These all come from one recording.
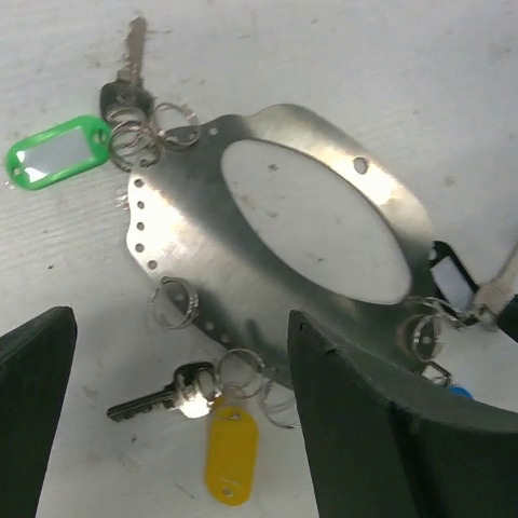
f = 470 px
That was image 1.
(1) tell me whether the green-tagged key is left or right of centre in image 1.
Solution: left
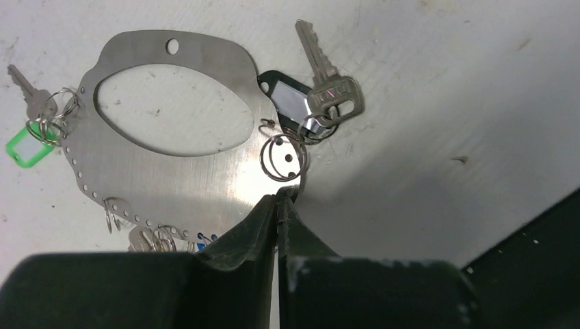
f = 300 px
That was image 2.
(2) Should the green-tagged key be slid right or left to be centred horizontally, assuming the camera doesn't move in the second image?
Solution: right
